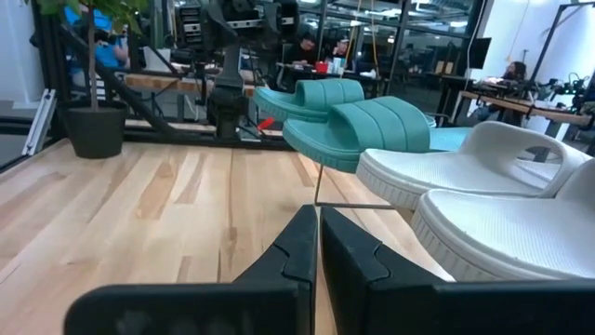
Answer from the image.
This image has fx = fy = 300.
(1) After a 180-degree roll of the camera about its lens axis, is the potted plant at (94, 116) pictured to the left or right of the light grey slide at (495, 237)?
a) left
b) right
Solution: b)
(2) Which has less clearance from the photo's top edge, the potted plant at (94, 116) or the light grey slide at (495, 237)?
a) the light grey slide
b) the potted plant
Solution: b)
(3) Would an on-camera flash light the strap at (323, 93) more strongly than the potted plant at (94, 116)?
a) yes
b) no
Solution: a)
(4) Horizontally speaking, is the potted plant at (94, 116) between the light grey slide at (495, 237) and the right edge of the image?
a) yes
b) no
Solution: b)
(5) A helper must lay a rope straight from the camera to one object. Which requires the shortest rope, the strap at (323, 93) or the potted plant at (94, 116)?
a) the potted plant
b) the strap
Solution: b)
